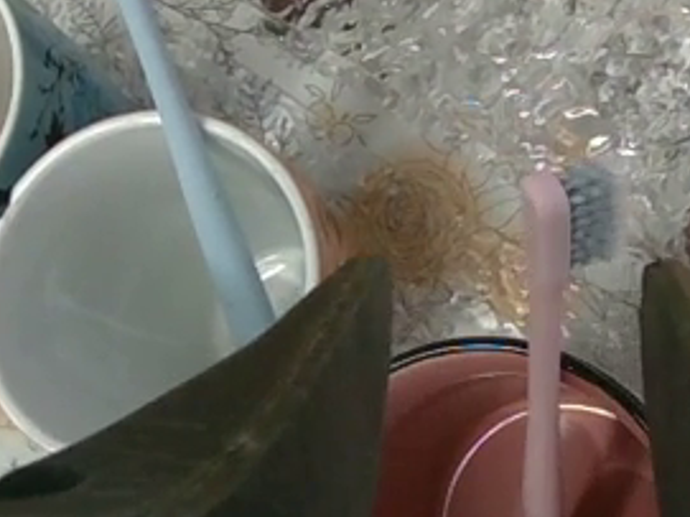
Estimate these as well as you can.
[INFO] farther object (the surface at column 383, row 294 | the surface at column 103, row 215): the surface at column 103, row 215
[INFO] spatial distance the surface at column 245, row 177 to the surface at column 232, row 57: 12 cm
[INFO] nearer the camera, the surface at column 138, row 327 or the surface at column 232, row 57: the surface at column 138, row 327
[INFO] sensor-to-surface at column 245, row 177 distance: 27 cm
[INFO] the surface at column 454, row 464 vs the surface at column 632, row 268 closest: the surface at column 454, row 464
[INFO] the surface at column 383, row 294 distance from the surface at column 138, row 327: 18 cm
